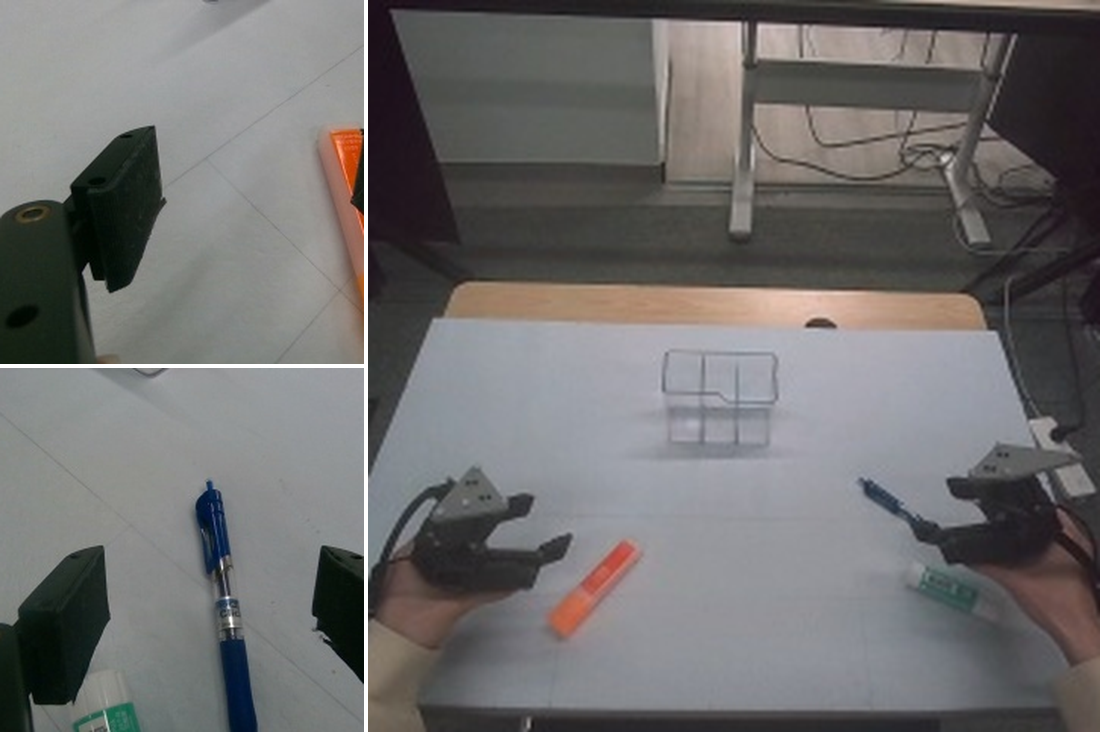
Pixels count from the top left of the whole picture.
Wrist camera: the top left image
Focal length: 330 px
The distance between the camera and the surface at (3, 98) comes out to 8.2 inches.
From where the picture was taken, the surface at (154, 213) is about 4.3 inches away.
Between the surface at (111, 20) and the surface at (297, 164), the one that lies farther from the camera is the surface at (111, 20).
